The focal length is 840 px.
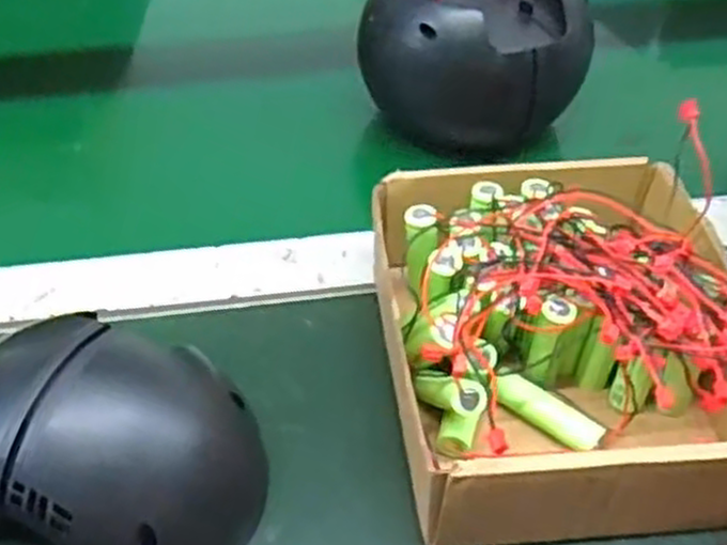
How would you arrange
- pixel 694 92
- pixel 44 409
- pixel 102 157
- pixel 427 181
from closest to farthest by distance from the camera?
pixel 44 409 < pixel 427 181 < pixel 102 157 < pixel 694 92

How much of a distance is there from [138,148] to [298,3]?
0.656 ft

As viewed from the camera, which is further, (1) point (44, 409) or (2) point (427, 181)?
(2) point (427, 181)

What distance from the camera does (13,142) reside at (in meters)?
0.729

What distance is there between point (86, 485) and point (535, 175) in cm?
24.0

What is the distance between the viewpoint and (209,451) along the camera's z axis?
1.035 feet

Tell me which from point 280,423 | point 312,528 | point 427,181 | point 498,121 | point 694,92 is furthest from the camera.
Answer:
point 694,92

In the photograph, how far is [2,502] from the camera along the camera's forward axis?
0.279 meters

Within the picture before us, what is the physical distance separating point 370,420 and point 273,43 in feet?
1.692

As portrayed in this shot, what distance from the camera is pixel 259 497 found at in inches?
13.06

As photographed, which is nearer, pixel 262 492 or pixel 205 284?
pixel 262 492

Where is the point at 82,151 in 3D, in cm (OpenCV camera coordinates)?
(-25.9, -11.2, 76.9)

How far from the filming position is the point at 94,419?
290 millimetres

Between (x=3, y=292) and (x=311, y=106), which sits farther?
(x=311, y=106)

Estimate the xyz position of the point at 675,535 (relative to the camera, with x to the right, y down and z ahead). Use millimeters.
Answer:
(117, 99, 321)

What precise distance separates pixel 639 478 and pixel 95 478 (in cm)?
18.7

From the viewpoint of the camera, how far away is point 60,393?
0.948 ft

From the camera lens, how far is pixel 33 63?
70.7 centimetres

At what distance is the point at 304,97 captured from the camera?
0.818m

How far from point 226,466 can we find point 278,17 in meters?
0.556

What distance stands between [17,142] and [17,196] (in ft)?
0.166

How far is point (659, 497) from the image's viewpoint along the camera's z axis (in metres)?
0.299

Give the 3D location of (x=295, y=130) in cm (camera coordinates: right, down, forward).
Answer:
(-6.7, -13.8, 82.8)
